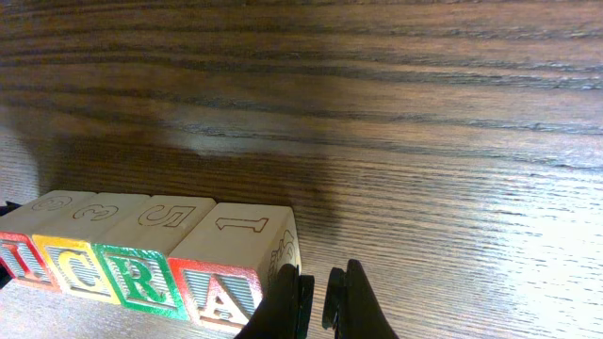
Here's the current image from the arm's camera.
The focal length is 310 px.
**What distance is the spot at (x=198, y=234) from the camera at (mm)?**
99

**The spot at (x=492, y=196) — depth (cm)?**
8.5

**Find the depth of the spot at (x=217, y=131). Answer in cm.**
10.3

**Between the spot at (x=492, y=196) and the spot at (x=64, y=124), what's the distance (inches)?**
6.2

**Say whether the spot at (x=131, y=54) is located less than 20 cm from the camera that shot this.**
yes

